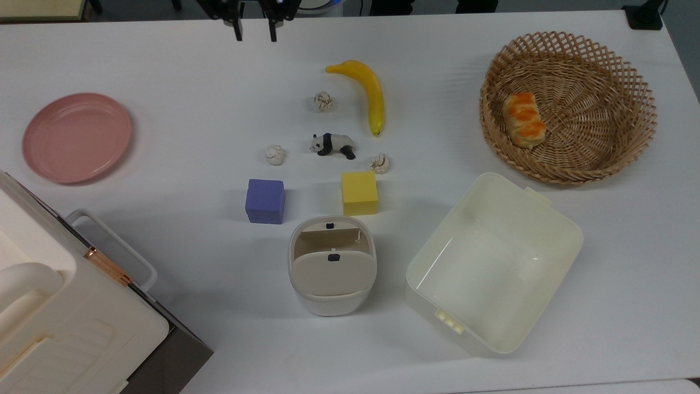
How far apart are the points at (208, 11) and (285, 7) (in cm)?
9.5
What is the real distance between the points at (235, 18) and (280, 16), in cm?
6.0
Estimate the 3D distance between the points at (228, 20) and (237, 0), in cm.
4.2
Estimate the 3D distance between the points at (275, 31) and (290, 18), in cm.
4.0
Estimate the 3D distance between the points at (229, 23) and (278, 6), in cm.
6.8
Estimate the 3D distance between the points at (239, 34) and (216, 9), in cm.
5.2
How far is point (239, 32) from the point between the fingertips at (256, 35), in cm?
2.4
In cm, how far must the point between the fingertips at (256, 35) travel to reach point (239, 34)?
2.4
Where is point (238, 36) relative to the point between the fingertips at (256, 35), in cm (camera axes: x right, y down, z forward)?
-2.2, 0.6, -1.5
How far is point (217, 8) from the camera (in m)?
0.609
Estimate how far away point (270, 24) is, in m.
0.627
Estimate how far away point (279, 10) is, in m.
0.616
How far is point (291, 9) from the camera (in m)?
0.602
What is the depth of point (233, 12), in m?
0.605
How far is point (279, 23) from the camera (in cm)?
63.3
